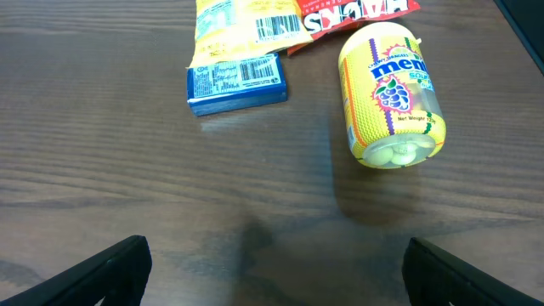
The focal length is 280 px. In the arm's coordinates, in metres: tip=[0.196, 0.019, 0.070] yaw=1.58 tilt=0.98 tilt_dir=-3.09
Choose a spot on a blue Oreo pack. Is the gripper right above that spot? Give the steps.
Blue Oreo pack: at (236, 84)
Where the gripper would land: (282, 277)
Offset right in the image ≈ -0.033 m
Offset up in the image ≈ 0.135 m
Image right, in the arm's axes = (cos(yaw), sin(yaw)) = (cos(1.58), sin(1.58)) = (-0.009, 1.000)
Image up, in the arm's axes = (-sin(yaw), cos(yaw)) = (-1.000, -0.009)
Move = offset right × image right + offset up × image up = -0.033 × (-0.009, 1.000) + 0.135 × (-1.000, -0.009) = (-0.135, -0.034) m
Target = tip + move = (0.196, 0.019) + (-0.135, -0.034) = (0.061, -0.015) m
Length of the move = √((-0.135)² + (-0.034)²) = 0.139 m
Lined up (within 0.02 m)? 0.139 ≥ 0.02, so no
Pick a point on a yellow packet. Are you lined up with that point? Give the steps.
Yellow packet: at (246, 28)
Where the gripper would land: (282, 277)
Offset right in the image ≈ -0.027 m
Offset up in the image ≈ 0.191 m
Image right, in the arm's axes = (cos(yaw), sin(yaw)) = (cos(1.58), sin(1.58)) = (-0.009, 1.000)
Image up, in the arm's axes = (-sin(yaw), cos(yaw)) = (-1.000, -0.009)
Move = offset right × image right + offset up × image up = -0.027 × (-0.009, 1.000) + 0.191 × (-1.000, -0.009) = (-0.191, -0.029) m
Target = tip + move = (0.196, 0.019) + (-0.191, -0.029) = (0.005, -0.010) m
Length of the move = √((-0.191)² + (-0.029)²) = 0.193 m
Lined up (within 0.02 m)? 0.193 ≥ 0.02, so no
